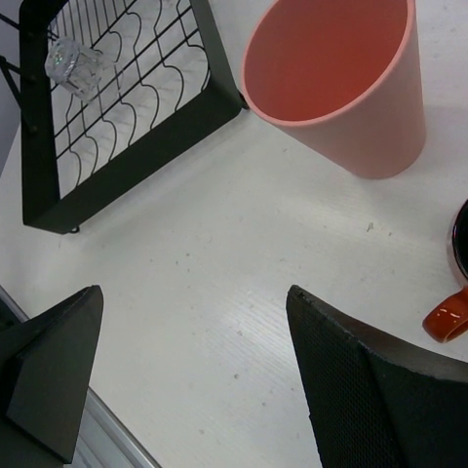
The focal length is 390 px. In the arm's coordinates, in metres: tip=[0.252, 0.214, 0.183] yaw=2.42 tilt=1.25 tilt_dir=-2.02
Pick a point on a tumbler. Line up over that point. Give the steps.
Tumbler: at (344, 88)
Going straight down, the gripper lands at: (342, 315)
Error right in the picture ≈ 0.032 m
Error up in the picture ≈ 0.148 m
Picture right, in the arm's axes = (cos(yaw), sin(yaw)) = (cos(2.42), sin(2.42)) = (-0.751, 0.661)
Picture up, in the arm's axes = (-sin(yaw), cos(yaw)) = (-0.661, -0.751)
Move = error right · picture right + error up · picture up = 0.032 · (-0.751, 0.661) + 0.148 · (-0.661, -0.751) = (-0.122, -0.090) m
Goal = tip + move = (0.252, 0.214) + (-0.122, -0.090) = (0.130, 0.124) m
Distance to move = √((-0.122)² + (-0.090)²) = 0.152 m
Lined up to begin with (within 0.02 m)? 0.152 ≥ 0.02, so no
